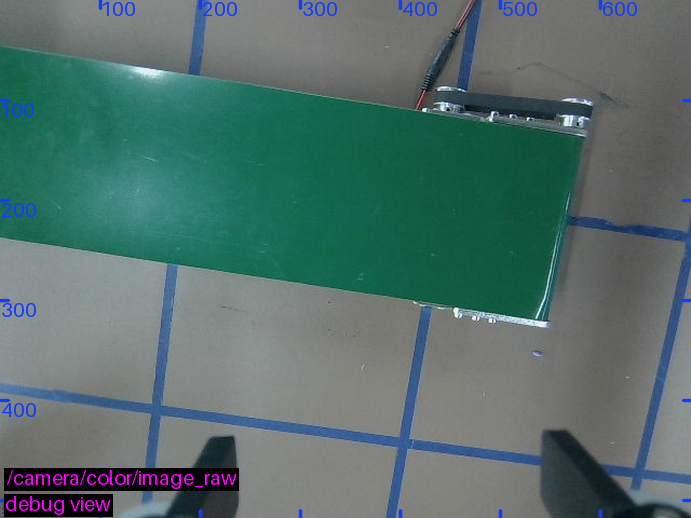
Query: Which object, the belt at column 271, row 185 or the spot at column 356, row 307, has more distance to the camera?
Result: the spot at column 356, row 307
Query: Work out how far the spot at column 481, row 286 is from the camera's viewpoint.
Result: 406 mm
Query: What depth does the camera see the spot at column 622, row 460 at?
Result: 495 mm
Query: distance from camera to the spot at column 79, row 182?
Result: 396 mm
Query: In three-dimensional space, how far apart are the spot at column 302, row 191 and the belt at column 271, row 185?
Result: 25 mm
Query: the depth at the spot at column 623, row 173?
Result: 463 mm
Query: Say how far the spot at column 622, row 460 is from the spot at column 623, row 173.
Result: 283 mm
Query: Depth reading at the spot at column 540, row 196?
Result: 397 mm
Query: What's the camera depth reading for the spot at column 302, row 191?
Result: 397 mm
